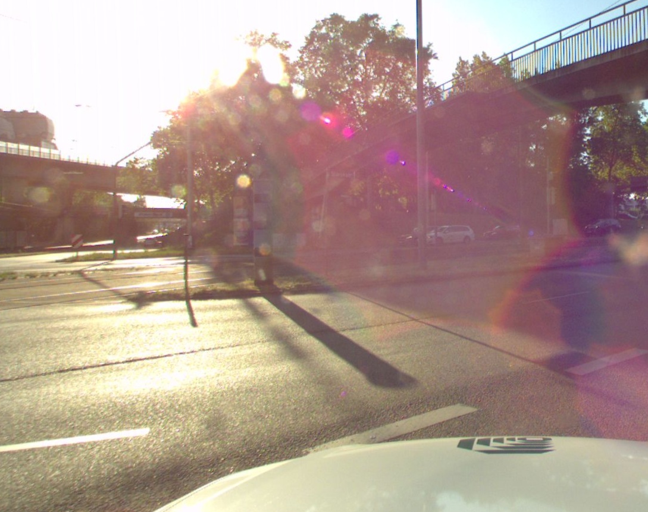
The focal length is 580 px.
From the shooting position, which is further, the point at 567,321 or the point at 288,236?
the point at 288,236

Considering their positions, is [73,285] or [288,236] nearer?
[73,285]

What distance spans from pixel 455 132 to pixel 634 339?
74.8 feet

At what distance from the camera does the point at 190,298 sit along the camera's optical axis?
13045 mm

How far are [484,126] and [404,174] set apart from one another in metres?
51.6

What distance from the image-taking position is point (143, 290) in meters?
14.8

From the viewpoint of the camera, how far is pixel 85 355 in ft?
26.0

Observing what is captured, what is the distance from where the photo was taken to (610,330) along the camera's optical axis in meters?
7.43

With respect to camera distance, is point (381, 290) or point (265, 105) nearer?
point (381, 290)

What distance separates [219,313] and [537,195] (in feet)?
202

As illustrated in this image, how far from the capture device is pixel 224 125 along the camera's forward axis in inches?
2274

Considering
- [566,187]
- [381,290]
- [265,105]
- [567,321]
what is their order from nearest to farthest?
[567,321] < [381,290] < [265,105] < [566,187]

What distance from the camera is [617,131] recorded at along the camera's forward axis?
70007mm

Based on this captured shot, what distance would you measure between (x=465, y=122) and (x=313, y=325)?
19.5 meters

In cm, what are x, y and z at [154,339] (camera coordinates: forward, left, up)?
(862, 203, -106)

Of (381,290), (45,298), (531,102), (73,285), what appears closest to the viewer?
(381,290)

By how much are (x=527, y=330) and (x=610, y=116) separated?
72906 mm

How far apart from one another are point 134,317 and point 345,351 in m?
4.81

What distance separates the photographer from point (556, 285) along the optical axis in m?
12.7

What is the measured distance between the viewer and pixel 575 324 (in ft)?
26.4

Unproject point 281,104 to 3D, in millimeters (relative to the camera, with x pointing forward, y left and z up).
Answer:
(57795, 3374, 14314)

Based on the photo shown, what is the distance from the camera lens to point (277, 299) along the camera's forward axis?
12.4 metres

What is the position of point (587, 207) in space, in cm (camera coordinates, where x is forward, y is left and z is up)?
(6968, -3432, 608)
